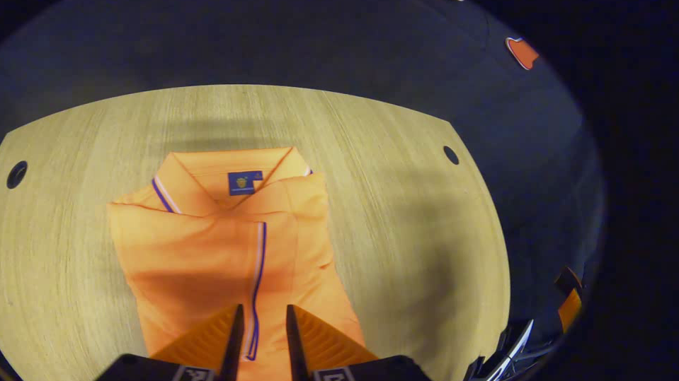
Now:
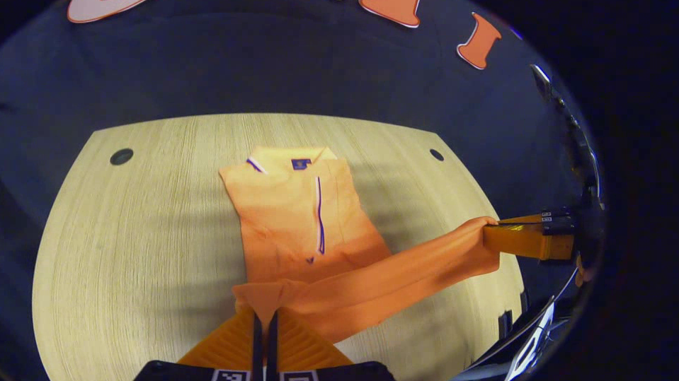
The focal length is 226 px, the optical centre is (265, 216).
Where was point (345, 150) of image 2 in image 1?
[324, 143]
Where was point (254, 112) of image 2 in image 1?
[184, 85]
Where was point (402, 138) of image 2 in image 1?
[409, 128]
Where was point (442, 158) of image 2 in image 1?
[456, 160]
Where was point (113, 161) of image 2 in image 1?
[10, 182]
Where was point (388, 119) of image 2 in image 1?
[394, 100]
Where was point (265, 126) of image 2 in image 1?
[198, 105]
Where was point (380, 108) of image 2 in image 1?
[387, 83]
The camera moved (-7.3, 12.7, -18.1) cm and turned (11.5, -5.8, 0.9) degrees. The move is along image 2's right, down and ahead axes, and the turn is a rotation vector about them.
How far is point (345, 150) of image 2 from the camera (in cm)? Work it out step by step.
Same point in image 1: (324, 143)
Lens distortion: too large to triangulate
Estimated depth ≈ 49.3 cm
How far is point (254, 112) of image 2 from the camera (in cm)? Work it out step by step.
Same point in image 1: (184, 85)
Lens distortion: too large to triangulate
Estimated depth ≈ 52.3 cm
